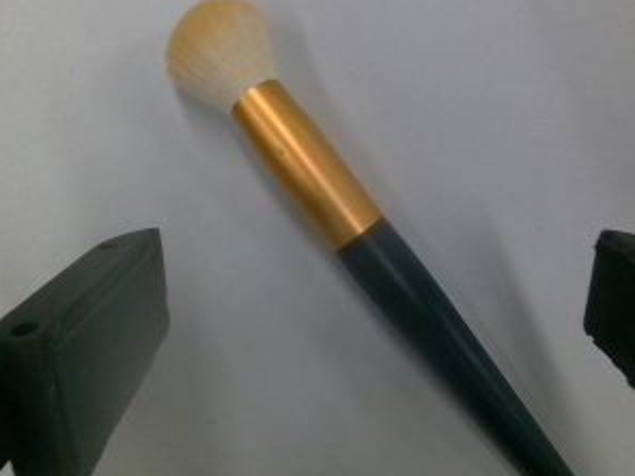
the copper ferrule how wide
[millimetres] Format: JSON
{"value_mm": 16}

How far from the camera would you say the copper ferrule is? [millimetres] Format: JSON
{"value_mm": 120}

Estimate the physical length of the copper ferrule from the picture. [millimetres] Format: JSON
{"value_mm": 45}

